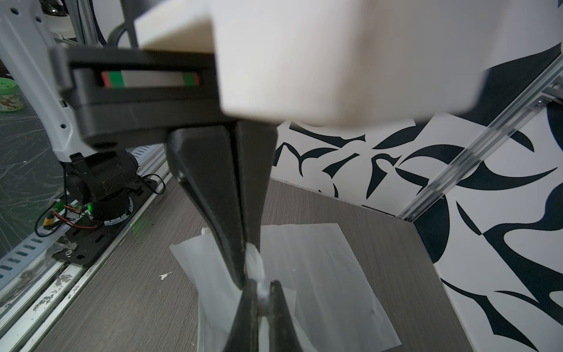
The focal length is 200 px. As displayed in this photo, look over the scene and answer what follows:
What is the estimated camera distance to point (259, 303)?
0.080 m

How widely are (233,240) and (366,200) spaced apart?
2.195 ft

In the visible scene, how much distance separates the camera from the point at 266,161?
0.094 metres

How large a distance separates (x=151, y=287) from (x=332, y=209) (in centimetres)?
44.7

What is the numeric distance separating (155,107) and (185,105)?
0.034ft

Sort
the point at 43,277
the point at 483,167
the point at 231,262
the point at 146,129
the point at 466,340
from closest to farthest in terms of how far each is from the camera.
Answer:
1. the point at 146,129
2. the point at 231,262
3. the point at 43,277
4. the point at 466,340
5. the point at 483,167

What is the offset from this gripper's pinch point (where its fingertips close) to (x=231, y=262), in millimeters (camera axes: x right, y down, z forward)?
(-21, -10, 5)

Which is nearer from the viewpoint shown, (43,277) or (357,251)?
(43,277)

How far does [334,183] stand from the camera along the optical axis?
2.141 feet

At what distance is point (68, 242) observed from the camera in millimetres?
327

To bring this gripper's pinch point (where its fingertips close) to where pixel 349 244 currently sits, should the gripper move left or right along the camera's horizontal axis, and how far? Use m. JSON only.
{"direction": "right", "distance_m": 0.195}

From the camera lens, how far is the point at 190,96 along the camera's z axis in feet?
0.256

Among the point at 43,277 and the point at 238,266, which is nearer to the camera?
the point at 238,266

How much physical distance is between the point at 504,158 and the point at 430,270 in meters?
0.298

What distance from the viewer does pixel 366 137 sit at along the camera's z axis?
1.798 ft

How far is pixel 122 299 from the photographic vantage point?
304 mm

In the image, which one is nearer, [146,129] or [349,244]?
[146,129]

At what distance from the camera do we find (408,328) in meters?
0.382

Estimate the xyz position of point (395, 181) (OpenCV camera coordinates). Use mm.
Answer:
(386, 12, 609)

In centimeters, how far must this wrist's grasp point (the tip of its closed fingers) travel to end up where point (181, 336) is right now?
29.0

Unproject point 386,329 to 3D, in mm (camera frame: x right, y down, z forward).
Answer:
(217, 265, 367)

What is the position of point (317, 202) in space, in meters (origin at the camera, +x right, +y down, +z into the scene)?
(0.133, 0.066, 0.564)

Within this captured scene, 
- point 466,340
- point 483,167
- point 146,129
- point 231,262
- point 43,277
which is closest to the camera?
point 146,129

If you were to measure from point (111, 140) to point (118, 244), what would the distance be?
1.249ft

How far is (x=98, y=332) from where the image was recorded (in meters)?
0.272

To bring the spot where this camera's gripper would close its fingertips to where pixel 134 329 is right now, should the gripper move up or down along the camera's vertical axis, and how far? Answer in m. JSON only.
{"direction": "down", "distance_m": 0.154}
